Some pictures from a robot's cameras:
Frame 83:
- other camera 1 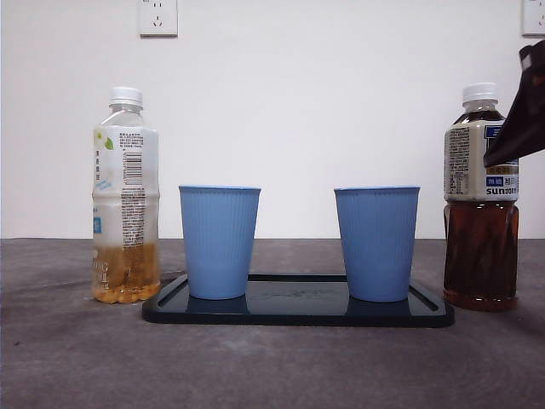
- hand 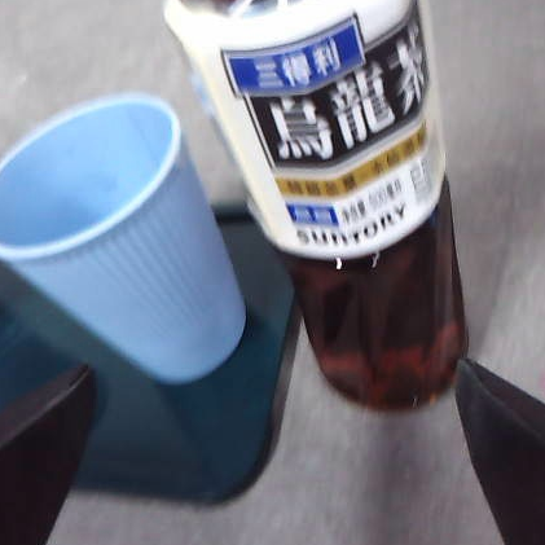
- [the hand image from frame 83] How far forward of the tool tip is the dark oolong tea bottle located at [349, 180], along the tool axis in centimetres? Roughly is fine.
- 5cm
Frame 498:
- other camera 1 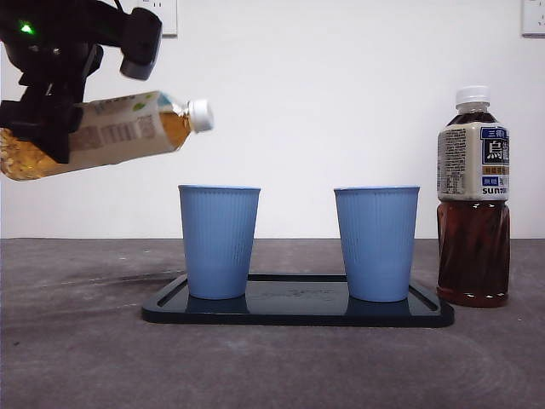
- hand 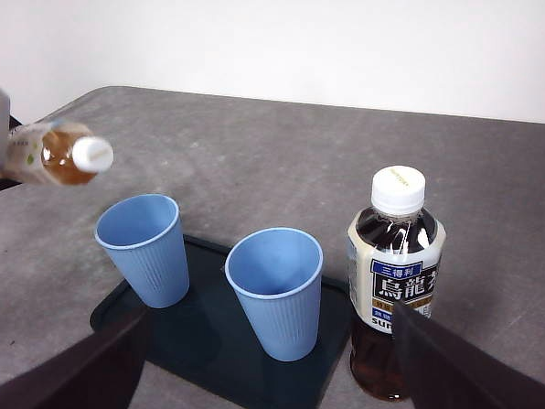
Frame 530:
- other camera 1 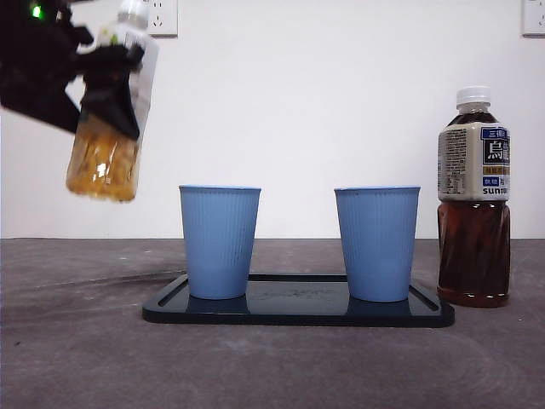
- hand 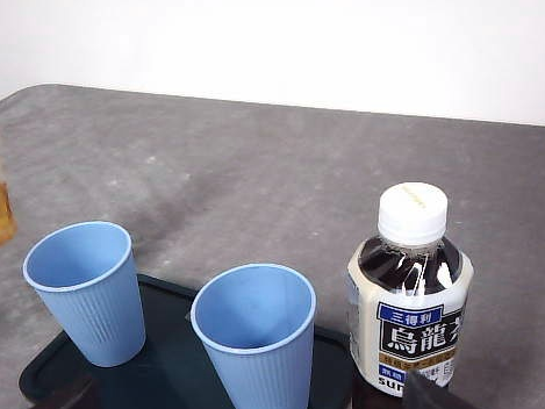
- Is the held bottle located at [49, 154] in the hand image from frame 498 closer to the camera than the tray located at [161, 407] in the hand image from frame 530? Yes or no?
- yes
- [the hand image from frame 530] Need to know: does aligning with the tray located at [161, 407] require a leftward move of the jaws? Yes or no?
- yes
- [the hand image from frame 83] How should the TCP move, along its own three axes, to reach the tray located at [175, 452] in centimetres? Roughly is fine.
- 4cm left, 10cm down and 9cm forward
